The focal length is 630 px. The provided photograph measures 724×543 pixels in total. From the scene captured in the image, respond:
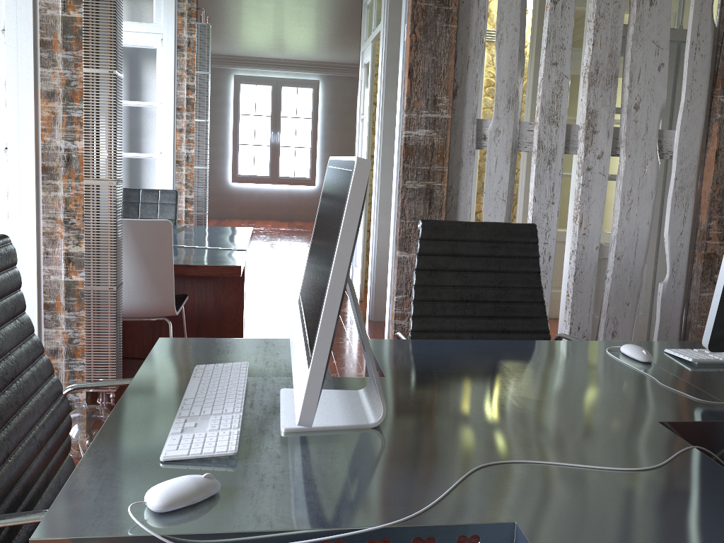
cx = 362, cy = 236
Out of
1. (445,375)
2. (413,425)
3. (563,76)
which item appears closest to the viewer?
(413,425)

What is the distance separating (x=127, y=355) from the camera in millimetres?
3662

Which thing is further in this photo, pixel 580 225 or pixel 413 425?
pixel 580 225

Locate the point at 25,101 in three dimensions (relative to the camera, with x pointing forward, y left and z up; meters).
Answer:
(2.25, 1.21, 0.49)

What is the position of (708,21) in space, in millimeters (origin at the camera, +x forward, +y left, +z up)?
(2503, -1384, 859)

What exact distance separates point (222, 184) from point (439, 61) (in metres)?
9.96

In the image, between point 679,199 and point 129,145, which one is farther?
point 129,145

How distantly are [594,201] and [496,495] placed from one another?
72.9 inches

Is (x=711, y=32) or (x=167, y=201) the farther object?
(x=167, y=201)

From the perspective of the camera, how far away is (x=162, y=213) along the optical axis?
4.82 meters

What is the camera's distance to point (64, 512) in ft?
2.71

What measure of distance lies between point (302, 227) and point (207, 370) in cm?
968

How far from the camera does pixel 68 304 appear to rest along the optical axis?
235 centimetres

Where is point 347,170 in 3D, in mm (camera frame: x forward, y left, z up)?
(986, 23, 104)

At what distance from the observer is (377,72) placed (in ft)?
19.1

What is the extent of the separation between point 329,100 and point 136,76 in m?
6.61

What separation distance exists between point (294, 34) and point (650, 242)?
255 inches

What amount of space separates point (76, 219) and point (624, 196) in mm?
2143

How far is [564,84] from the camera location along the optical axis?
245cm

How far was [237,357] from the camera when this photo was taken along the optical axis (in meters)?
1.49

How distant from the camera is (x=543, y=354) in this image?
163 cm

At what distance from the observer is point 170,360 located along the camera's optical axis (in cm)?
145

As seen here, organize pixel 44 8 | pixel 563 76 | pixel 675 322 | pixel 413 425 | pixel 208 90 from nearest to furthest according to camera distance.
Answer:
pixel 413 425
pixel 44 8
pixel 563 76
pixel 675 322
pixel 208 90
